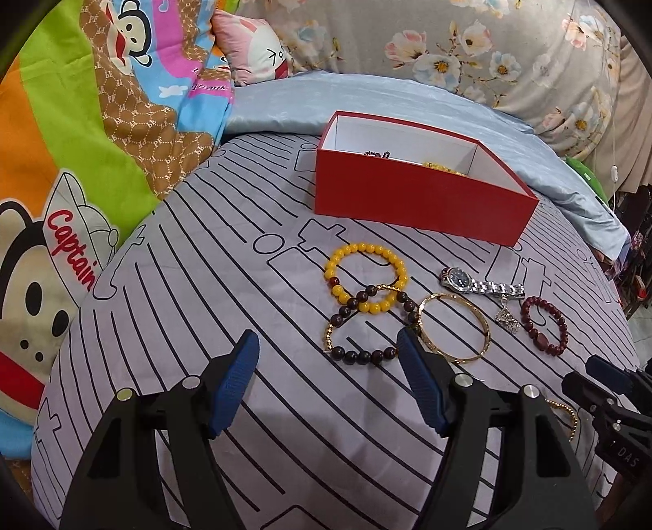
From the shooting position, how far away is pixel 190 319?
151mm

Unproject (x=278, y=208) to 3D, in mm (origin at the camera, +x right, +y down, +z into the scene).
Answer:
(-47, -56, 240)

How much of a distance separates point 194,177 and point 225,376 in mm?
289

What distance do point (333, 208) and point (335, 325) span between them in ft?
0.384

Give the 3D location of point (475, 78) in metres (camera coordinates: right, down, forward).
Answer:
(0.688, -0.859, 0.754)

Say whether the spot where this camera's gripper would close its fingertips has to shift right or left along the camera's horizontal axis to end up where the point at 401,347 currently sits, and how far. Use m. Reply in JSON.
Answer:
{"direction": "right", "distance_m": 0.037}

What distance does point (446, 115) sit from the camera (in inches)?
21.63

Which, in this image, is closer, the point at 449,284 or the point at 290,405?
the point at 290,405

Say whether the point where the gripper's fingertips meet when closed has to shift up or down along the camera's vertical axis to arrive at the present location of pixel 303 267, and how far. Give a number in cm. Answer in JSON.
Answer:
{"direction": "up", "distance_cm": 3.3}

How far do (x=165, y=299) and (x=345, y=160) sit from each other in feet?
0.584

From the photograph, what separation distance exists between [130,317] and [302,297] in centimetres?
13.5

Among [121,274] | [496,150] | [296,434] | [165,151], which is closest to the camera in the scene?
[296,434]

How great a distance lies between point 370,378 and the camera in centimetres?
13.6

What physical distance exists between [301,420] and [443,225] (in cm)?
20.6

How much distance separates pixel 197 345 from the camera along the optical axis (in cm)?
13.9

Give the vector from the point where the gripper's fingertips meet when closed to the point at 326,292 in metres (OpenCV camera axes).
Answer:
(0.001, -0.015, 0.044)

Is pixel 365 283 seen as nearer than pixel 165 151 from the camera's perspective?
Yes

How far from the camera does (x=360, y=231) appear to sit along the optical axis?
22.2 centimetres

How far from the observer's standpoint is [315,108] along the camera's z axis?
0.416m

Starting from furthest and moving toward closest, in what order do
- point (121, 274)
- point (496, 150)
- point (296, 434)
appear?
1. point (496, 150)
2. point (121, 274)
3. point (296, 434)

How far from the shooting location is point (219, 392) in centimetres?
7.0

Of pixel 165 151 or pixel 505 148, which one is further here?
pixel 505 148

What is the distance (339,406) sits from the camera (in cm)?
12.4

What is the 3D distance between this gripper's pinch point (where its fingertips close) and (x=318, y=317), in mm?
31

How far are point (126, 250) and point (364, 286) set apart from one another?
8.78 inches

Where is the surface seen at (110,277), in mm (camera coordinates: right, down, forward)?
(-194, 11, 163)

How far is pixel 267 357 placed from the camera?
0.140 metres
